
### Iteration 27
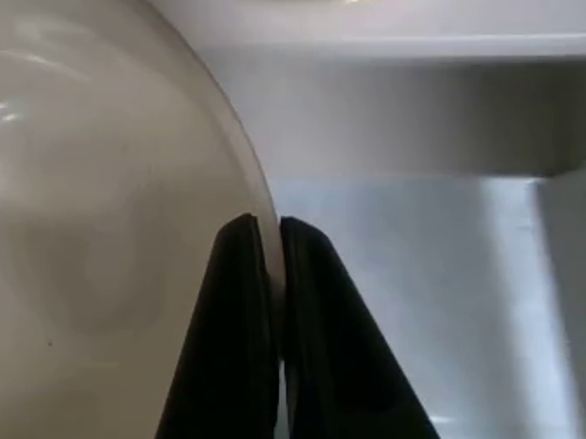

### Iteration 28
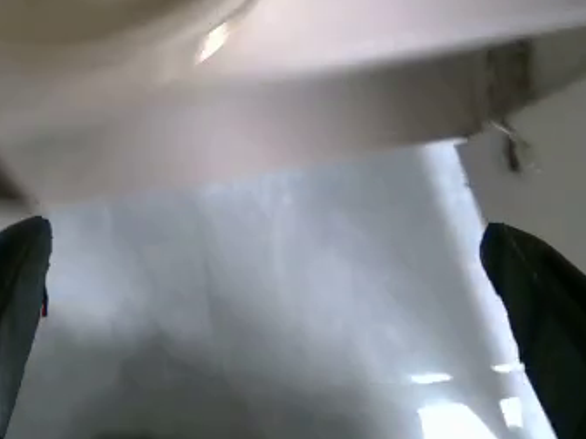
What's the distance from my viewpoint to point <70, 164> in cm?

roughly 52.4 cm

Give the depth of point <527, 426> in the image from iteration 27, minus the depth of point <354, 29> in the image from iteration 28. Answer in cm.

37.2 cm

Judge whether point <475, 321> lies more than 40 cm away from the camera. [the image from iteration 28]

yep

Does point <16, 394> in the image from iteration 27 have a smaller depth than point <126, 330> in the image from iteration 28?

yep

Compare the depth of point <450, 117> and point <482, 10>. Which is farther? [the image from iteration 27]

point <450, 117>

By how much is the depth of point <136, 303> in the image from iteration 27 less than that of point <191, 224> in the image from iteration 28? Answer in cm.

46.9 cm

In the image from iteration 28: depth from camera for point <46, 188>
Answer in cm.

roughly 52.2 cm

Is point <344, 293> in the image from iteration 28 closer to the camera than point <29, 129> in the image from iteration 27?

nope

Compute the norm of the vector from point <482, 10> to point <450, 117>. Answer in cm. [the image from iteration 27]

roughly 29.1 cm

